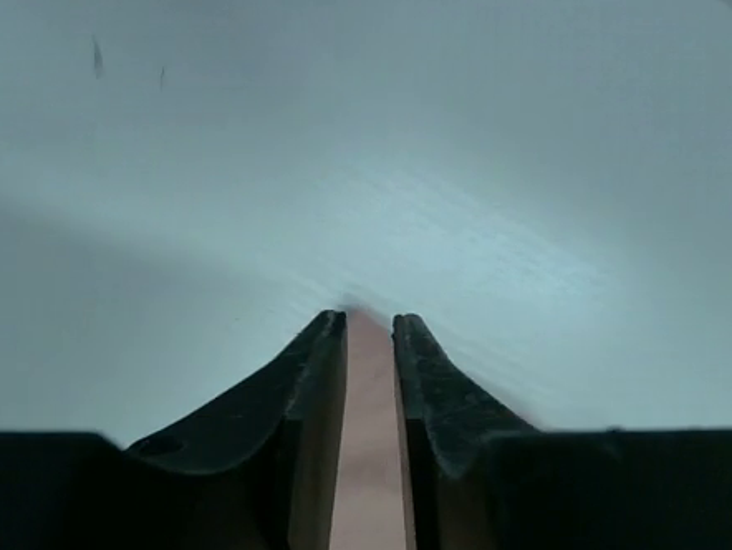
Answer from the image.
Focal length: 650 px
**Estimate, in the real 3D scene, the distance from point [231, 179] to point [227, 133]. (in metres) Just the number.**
0.015

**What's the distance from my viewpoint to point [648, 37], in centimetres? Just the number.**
24.0

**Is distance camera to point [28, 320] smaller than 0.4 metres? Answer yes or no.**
yes

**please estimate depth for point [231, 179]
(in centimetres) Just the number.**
21.5

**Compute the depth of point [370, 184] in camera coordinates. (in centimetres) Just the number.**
22.5

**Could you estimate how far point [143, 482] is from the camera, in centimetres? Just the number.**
4.4

